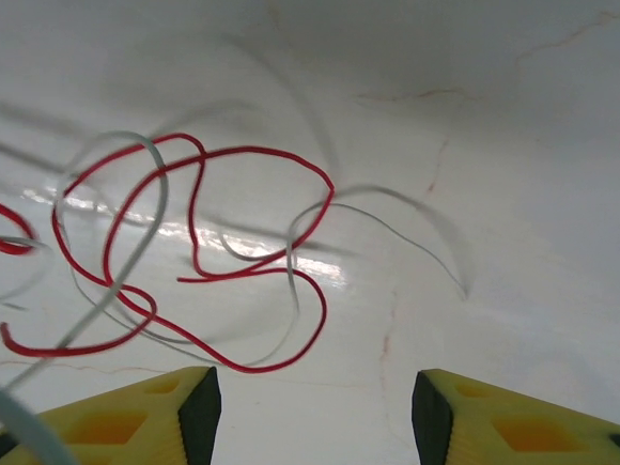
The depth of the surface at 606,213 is 16.6 centimeters.
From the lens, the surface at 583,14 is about 13.5 centimeters away.
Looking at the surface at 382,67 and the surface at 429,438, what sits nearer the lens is the surface at 429,438.
